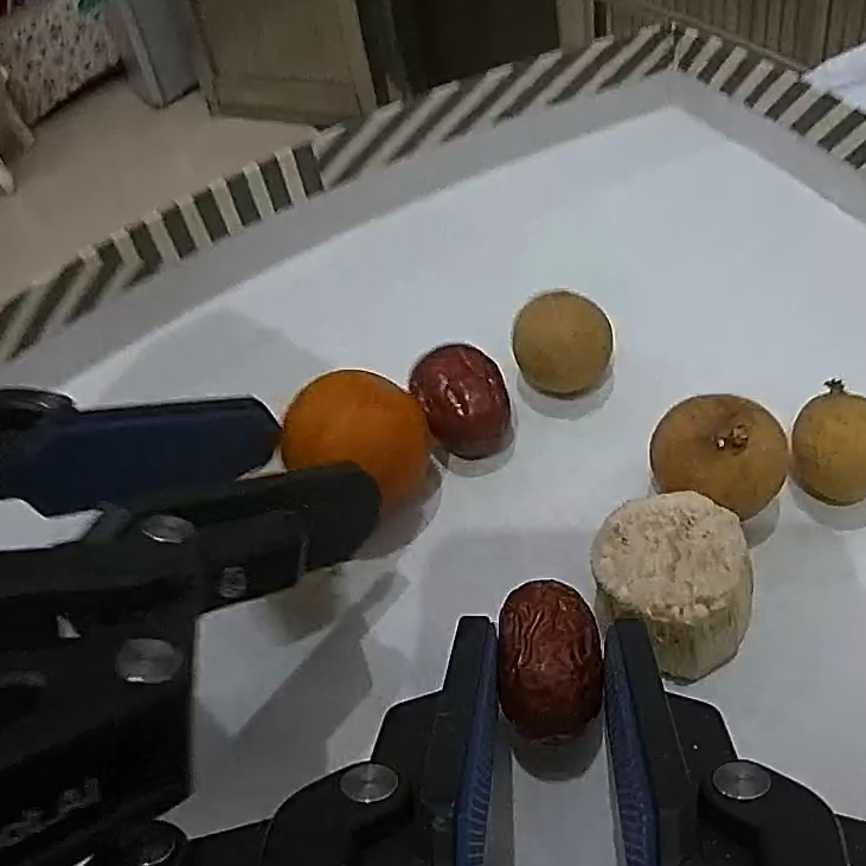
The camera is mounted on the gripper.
### If this image were shown on a transparent display and viewed from its back, is the pale beige round chunk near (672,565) to the left or right of the orange near (350,415)?
Options: right | left
left

### In OpenGL-style texture coordinates with v = 0 at the bottom of the image, which has the greater v, the red date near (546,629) or the orange near (350,415)?
Options: the orange | the red date
the orange

### When shrinking the frame from the left edge only, which survives the crop longest, the orange near (350,415) or the red date?
Options: the orange | the red date
the red date

